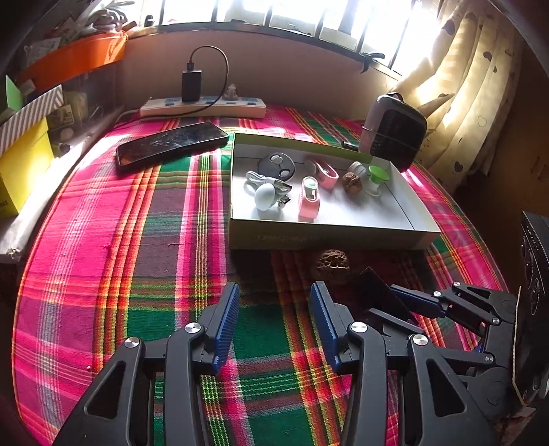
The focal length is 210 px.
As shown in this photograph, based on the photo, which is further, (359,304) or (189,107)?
(189,107)

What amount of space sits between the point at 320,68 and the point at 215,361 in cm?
64.5

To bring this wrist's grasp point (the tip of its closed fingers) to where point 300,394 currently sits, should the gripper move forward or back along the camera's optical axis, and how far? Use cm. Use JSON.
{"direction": "back", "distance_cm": 2.4}

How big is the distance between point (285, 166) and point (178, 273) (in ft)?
0.511

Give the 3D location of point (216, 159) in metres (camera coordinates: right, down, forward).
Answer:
(-0.073, -0.093, 0.249)

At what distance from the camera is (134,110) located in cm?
31.5

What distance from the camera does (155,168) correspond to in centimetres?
21.8

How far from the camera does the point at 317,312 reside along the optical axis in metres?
0.100

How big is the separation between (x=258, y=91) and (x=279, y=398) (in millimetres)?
608

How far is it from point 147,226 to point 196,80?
318mm

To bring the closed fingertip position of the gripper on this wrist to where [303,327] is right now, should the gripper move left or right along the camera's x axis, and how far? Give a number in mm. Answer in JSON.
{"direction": "right", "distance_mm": 21}

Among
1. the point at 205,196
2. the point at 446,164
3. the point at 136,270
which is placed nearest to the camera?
the point at 136,270

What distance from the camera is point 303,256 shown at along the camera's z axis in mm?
179

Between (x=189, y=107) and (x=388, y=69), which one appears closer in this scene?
(x=189, y=107)

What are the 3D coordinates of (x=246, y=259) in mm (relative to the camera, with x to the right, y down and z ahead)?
(-22, 21, 167)

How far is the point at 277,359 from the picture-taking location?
0.121 metres

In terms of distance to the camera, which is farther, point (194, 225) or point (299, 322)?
point (194, 225)

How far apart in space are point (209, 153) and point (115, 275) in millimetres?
191

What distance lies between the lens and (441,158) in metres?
0.606

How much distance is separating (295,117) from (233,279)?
0.417m

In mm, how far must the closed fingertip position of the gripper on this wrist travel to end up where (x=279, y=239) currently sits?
44

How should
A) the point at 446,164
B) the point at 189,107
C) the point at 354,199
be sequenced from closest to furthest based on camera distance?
the point at 354,199 → the point at 189,107 → the point at 446,164

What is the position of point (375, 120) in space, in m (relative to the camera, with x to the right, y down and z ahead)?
(0.166, -0.184, 0.282)

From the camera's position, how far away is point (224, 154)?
26.0 centimetres

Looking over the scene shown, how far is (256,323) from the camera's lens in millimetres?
135

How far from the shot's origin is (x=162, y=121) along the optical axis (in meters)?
0.316

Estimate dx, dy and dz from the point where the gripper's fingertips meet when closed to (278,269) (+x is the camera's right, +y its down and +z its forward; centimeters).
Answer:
(0.3, -0.6, 3.5)
